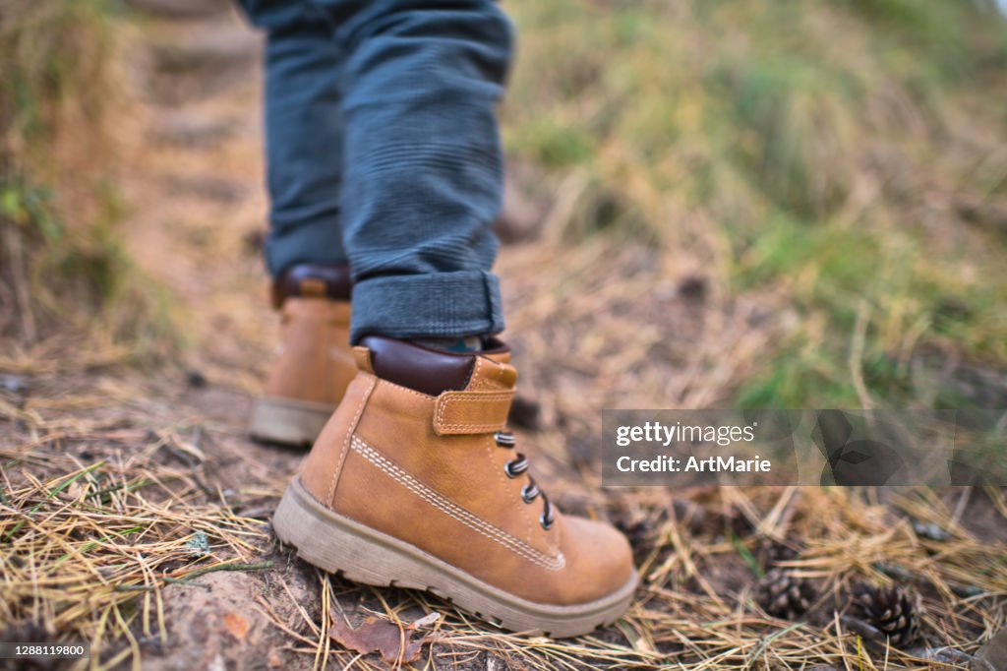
The fallen pine cone located at x=887, y=612, the boot's rubber sole located at x=427, y=572: bigger? Reply in plain English. -> The boot's rubber sole, in real size.
Range to the boot's rubber sole located at x=427, y=572? Reply in plain English. -> Roughly 389 mm from the viewpoint.
In three-dimensional space, how far apart are the boot's rubber sole located at x=427, y=572 and the fallen pine cone located at x=887, y=612? Reply in plain English. -> ~259 mm
